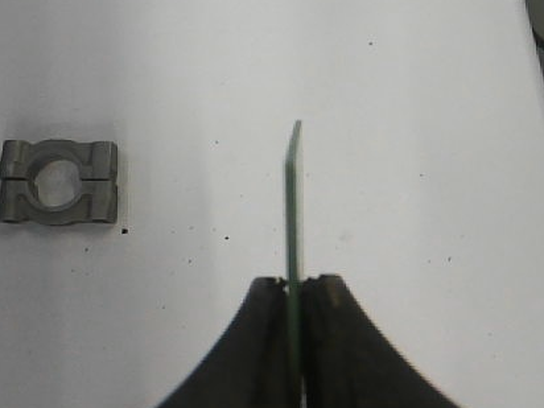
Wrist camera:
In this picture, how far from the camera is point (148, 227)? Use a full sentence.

The depth of point (148, 227) is 32 centimetres.

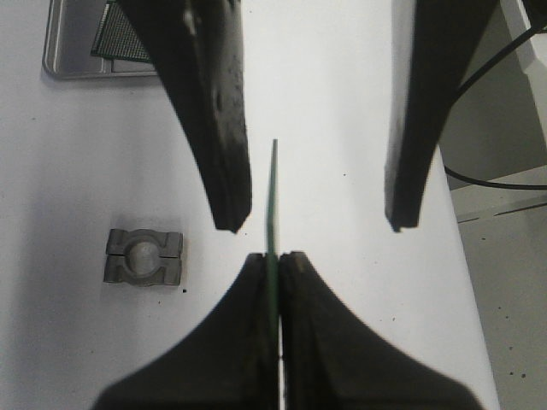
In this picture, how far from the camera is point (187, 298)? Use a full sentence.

The depth of point (187, 298) is 31 centimetres.

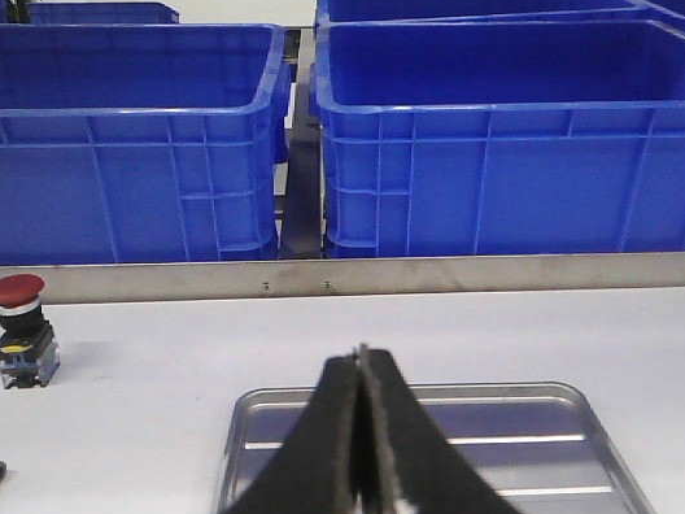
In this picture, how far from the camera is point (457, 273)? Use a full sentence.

The depth of point (457, 273) is 59 centimetres.

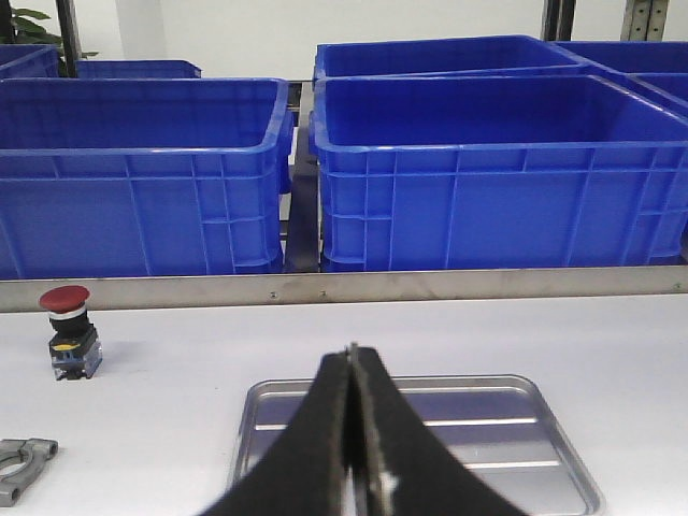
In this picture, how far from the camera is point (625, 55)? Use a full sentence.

The depth of point (625, 55) is 101 centimetres.

